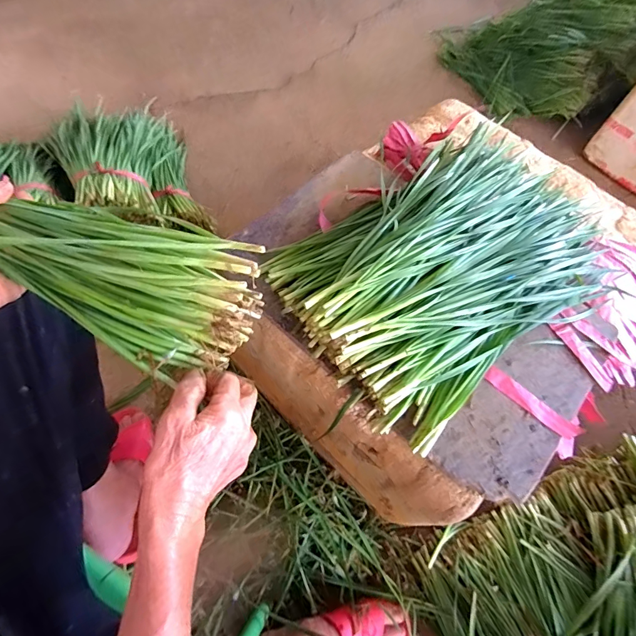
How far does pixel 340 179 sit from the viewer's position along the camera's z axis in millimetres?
550

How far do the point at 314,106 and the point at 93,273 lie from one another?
1.016 metres

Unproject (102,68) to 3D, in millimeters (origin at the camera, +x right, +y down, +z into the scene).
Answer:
(-625, -723, 1117)

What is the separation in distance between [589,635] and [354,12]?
1.687m

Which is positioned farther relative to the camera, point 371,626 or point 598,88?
point 598,88

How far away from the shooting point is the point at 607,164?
103.1cm

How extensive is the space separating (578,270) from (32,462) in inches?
24.91

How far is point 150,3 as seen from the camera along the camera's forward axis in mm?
1269

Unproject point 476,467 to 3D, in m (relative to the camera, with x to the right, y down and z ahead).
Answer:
(0.158, 0.149, 0.386)

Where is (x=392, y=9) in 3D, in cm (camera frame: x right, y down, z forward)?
(25.9, -107.9, 134.7)

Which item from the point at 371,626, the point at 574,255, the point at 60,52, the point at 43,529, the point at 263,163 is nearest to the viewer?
the point at 43,529

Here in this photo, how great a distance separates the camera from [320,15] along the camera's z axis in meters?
1.328

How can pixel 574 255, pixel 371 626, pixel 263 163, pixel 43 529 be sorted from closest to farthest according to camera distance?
pixel 43 529 → pixel 574 255 → pixel 371 626 → pixel 263 163

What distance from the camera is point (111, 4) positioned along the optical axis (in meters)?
1.235

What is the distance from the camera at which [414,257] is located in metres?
0.391

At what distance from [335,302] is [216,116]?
928mm

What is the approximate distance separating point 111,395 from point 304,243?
46.0 cm

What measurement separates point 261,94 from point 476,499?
115.1 cm

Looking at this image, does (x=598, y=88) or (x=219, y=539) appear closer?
(x=219, y=539)

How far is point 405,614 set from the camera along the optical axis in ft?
1.827

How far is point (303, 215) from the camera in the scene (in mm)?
508

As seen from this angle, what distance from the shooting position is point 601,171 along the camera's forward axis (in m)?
1.052
